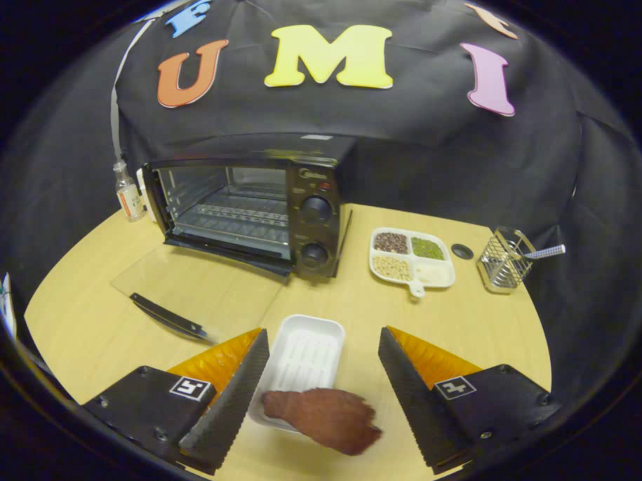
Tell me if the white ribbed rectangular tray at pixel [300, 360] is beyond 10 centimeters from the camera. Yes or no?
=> Yes.
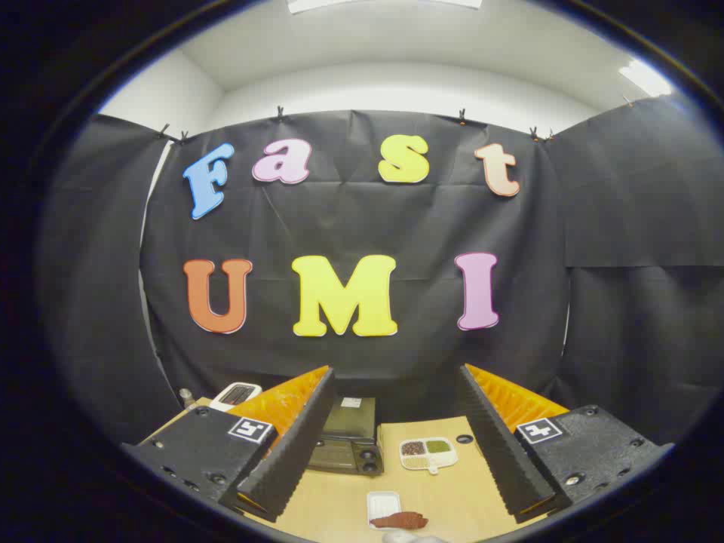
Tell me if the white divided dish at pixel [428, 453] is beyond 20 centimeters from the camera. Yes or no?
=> Yes.
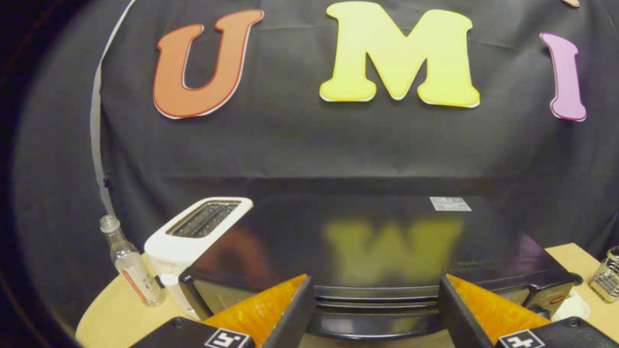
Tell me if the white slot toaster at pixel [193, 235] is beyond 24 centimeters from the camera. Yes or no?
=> Yes.
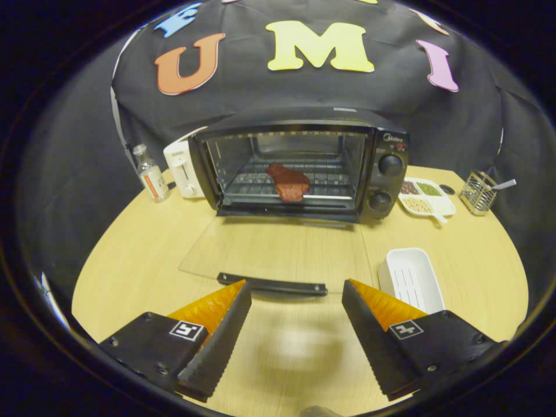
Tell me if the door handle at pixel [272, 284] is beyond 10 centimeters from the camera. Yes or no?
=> Yes.
